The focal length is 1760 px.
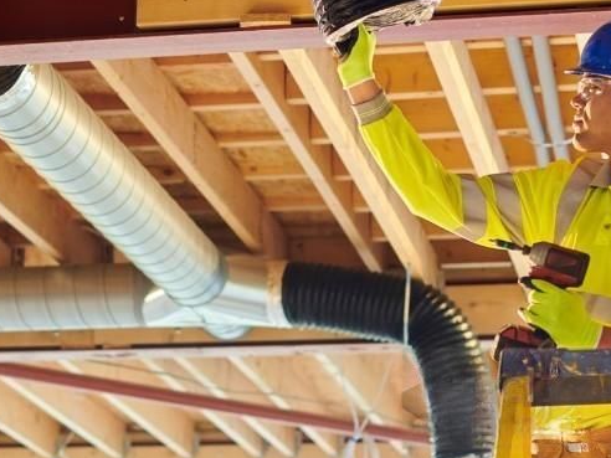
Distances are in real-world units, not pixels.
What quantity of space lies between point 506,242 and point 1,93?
2.38m

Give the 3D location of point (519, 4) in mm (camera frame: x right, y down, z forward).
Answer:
(611, -641, 5034)

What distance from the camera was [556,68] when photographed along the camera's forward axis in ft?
21.2

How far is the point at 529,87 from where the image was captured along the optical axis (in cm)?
606

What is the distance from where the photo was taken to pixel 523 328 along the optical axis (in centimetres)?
336

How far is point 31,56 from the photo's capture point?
5253mm

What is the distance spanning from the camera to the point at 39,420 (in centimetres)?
1223

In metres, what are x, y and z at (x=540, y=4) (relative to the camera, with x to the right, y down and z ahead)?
(0.67, -0.64, 5.03)

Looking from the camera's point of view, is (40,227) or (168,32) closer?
(168,32)

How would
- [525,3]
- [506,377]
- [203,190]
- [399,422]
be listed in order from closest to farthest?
[506,377]
[525,3]
[203,190]
[399,422]

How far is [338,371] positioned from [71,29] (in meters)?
4.87

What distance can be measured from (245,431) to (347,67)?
8729 millimetres

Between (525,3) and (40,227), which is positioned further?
(40,227)

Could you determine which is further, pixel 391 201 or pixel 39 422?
pixel 39 422

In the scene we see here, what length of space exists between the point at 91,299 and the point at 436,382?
1557 millimetres

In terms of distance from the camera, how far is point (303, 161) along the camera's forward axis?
22.8ft

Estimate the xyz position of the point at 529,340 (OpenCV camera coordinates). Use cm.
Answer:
(42, 21, 331)

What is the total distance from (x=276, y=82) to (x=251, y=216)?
158 centimetres

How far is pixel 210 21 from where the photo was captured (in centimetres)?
517

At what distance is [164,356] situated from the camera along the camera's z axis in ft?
28.9

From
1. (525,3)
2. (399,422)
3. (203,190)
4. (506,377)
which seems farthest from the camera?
(399,422)

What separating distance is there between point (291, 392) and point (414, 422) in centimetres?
102

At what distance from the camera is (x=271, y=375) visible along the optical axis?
10481mm
